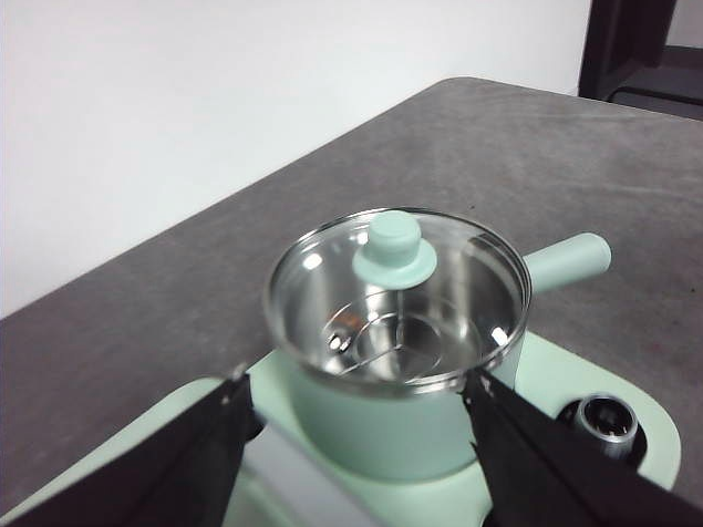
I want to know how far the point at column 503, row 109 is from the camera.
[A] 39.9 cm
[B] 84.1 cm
B

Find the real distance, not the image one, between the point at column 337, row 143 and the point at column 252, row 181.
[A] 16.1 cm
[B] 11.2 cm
A

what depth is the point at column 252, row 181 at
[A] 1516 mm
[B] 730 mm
B

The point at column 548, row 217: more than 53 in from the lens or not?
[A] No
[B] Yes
A

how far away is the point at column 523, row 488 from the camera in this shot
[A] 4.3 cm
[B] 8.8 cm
B

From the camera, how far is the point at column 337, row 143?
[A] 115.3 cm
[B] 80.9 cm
B

